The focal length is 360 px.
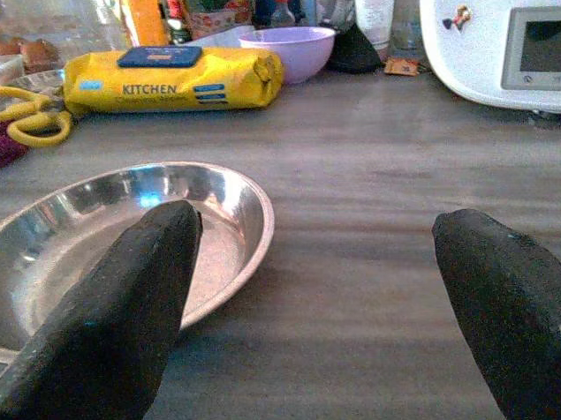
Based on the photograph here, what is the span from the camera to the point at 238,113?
1.370ft

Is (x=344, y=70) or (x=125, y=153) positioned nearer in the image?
(x=125, y=153)

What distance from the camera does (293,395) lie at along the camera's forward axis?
139 millimetres

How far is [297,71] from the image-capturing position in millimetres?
483

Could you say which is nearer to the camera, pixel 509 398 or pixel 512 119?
pixel 509 398

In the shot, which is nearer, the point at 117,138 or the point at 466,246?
the point at 466,246

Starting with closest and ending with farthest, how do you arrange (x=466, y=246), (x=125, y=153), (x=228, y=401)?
(x=466, y=246) → (x=228, y=401) → (x=125, y=153)

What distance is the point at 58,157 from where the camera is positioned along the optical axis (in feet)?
1.142

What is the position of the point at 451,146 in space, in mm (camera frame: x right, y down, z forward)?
(149, -56, 310)

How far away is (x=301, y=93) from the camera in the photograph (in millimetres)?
466

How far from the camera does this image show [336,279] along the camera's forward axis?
18.8cm

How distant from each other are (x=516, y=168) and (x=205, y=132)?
11.15 inches

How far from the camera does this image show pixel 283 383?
0.144 metres

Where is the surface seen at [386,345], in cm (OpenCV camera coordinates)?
(4.6, 5.8, 15.4)

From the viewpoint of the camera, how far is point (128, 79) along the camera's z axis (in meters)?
0.395

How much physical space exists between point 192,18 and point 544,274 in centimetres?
58.8

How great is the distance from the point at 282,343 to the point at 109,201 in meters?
0.151

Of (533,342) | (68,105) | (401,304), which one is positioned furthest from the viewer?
(68,105)

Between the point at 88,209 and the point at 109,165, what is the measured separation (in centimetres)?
10.9

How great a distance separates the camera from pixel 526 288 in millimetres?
64

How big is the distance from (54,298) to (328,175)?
19.6 centimetres

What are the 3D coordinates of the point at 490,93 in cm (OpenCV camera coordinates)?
(20.0, -11.1, 33.8)

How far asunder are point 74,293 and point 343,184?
8.82 inches
